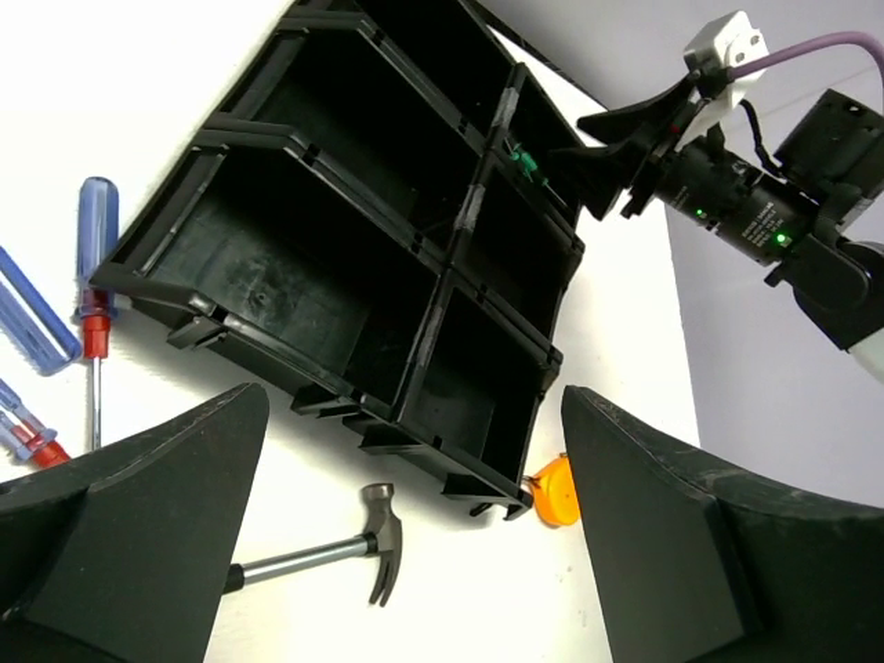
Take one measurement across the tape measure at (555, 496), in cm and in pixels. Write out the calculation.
Real span ≈ 5.8 cm
Opposite edges: (547, 465), (563, 527)
Apparent span = √((563 - 547)² + (527 - 465)²) = 64 px
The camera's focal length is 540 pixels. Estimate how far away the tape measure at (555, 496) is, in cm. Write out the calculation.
Depth = focal length × real span / apparent span = 540 × 5.8 / 64 = 48.9 cm
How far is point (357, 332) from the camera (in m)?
0.415
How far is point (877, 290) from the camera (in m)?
0.351
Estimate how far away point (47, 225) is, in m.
0.295
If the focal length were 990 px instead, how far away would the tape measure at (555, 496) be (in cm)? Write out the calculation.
Depth = focal length × real span / apparent span = 990 × 5.8 / 64 = 89.7 cm
